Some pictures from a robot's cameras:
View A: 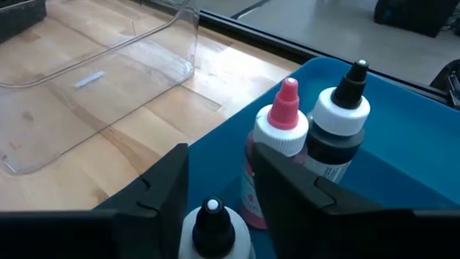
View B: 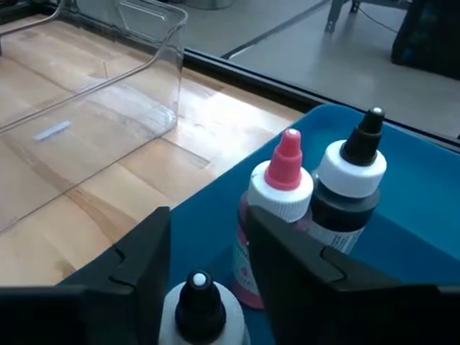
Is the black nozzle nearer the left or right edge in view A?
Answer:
Right.
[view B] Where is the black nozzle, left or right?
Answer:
Right.
